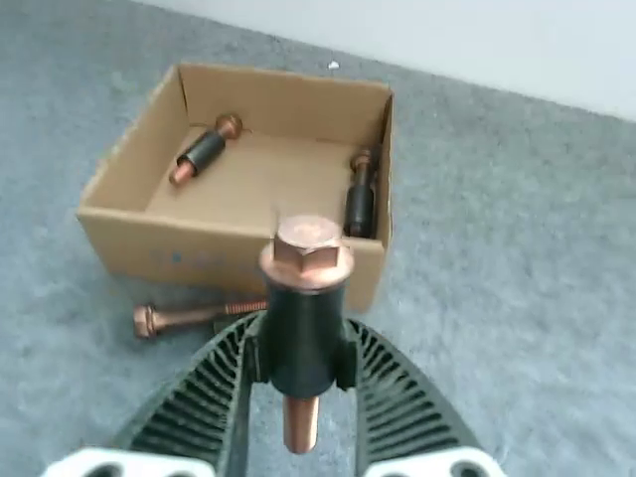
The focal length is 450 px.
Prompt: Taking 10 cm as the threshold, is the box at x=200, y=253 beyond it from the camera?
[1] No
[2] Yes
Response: 2

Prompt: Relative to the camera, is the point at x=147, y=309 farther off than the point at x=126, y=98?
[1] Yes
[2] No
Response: 2

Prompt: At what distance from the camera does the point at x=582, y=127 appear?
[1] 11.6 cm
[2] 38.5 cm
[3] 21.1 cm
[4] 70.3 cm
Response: 2

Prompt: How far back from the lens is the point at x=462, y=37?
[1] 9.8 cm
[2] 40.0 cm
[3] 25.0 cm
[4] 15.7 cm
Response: 2

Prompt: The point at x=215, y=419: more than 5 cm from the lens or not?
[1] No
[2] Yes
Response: 2

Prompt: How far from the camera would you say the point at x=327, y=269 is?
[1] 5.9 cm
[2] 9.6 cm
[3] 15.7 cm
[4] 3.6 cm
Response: 2

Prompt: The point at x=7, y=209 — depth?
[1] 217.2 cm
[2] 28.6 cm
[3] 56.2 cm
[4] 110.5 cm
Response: 2

